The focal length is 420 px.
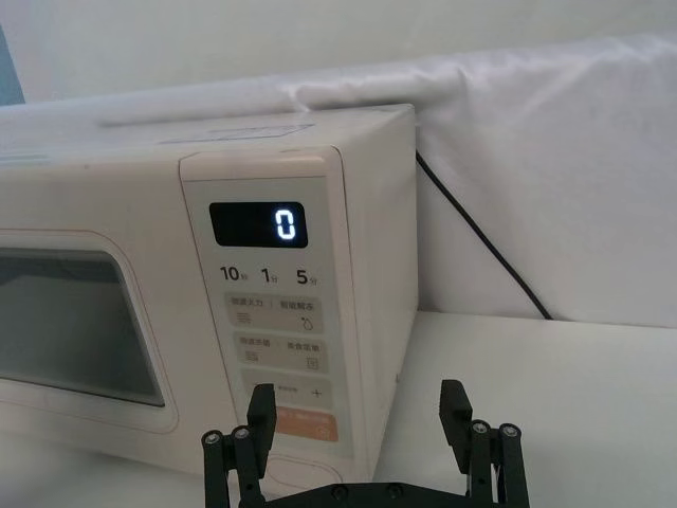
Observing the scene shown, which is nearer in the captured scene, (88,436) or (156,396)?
(156,396)

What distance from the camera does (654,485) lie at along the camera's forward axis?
0.294 meters

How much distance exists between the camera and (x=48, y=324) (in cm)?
31.2

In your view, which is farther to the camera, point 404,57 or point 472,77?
point 404,57

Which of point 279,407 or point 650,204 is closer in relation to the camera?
point 279,407

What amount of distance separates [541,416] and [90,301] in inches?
14.67

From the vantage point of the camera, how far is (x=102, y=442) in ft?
1.111

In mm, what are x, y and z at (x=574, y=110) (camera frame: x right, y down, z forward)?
(225, -145, 398)

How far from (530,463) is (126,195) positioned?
13.43 inches

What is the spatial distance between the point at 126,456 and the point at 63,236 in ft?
0.631

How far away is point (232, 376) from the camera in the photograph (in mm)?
261

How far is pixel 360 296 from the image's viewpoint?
243 millimetres

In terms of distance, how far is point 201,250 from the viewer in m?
0.228

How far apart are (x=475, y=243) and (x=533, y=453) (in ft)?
0.784

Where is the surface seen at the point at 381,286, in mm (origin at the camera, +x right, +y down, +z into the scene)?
(29, 18, 302)

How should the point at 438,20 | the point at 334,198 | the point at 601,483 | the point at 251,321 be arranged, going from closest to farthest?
the point at 334,198, the point at 251,321, the point at 601,483, the point at 438,20

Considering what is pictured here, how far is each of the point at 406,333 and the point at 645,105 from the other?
12.18 inches

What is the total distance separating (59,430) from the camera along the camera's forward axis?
0.350m

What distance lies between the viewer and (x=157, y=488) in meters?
0.330

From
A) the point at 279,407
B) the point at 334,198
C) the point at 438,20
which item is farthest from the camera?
the point at 438,20

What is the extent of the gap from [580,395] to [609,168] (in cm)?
22.1

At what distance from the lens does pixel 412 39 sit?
0.534 m

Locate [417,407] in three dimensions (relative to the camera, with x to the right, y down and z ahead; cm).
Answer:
(7.1, 13.8, 38.9)
